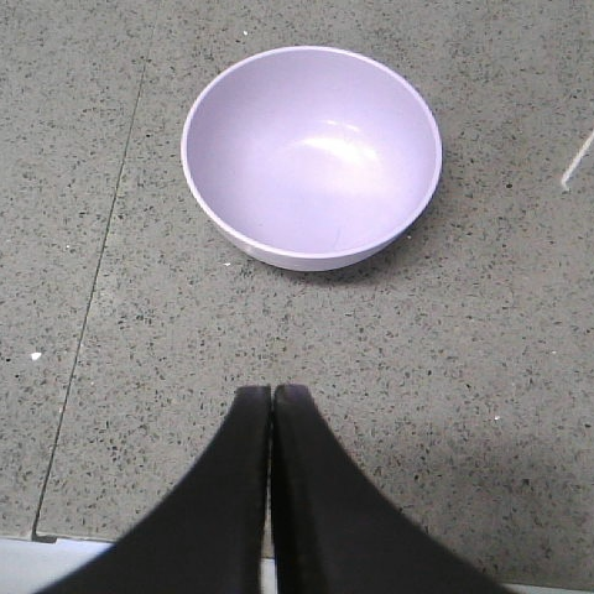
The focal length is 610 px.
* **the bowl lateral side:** right
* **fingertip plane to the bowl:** 0.263 meters
